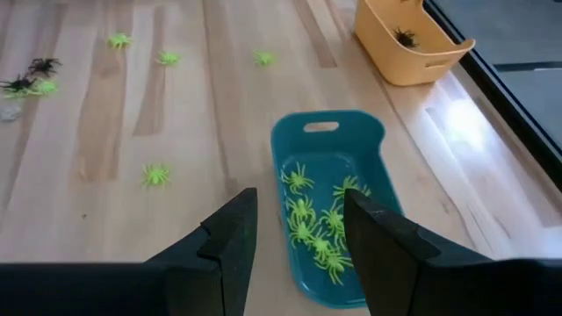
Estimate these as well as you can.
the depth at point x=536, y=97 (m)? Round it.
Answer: 1.71 m
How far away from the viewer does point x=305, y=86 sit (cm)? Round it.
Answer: 35 cm
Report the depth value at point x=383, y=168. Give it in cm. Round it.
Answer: 26 cm
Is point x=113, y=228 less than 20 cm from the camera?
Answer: no
